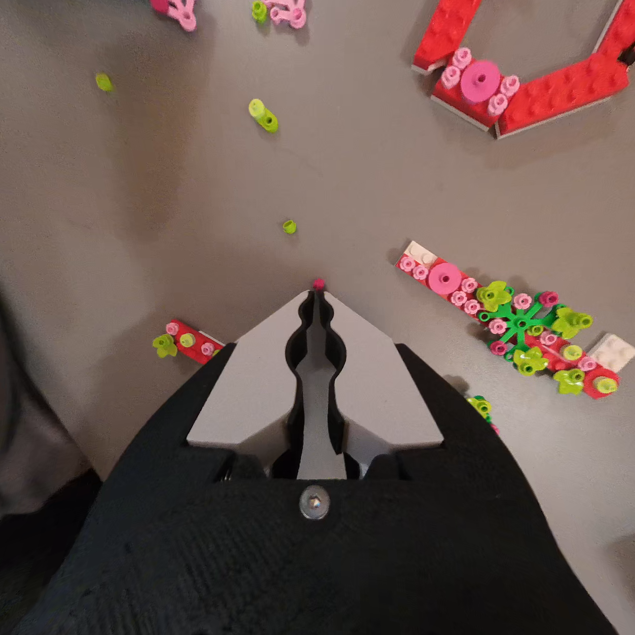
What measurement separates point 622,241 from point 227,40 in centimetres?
22.5

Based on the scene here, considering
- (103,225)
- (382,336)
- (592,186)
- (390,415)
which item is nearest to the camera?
(390,415)

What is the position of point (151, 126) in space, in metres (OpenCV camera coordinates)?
(-0.093, -0.107, 0.150)

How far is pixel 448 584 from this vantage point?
0.04m

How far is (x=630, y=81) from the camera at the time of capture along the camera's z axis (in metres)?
0.12

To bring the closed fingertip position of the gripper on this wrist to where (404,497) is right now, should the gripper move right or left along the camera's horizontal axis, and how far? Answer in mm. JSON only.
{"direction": "right", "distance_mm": 17}

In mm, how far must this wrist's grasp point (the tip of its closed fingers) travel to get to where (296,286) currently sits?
14

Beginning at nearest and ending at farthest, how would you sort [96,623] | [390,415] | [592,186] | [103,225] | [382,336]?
[96,623] < [390,415] < [382,336] < [592,186] < [103,225]

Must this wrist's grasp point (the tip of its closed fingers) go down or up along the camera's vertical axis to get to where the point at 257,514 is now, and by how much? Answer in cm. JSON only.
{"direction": "down", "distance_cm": 4.9}

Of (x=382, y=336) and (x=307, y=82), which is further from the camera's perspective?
(x=307, y=82)

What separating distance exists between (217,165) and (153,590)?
0.17 m

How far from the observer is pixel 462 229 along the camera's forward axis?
14.1cm

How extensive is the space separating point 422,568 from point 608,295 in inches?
6.83

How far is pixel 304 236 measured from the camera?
0.15 metres

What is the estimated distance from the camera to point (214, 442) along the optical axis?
0.212ft

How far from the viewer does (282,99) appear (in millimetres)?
140

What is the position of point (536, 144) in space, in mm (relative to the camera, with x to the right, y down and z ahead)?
(107, -85, 130)

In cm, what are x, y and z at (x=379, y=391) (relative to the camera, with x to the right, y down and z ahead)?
(1.8, 2.1, 7.7)

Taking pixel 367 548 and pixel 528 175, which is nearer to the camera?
pixel 367 548

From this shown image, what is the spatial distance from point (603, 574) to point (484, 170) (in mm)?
256

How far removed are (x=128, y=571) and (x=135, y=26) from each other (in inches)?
8.98

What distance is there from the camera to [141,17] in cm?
14.0

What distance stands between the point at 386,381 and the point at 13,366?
0.25 m

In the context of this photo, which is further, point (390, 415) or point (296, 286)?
point (296, 286)

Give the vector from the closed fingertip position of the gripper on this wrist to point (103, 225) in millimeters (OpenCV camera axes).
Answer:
(-131, -43, 10)

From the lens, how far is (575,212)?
0.439 feet

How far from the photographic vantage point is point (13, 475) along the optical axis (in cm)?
21.1
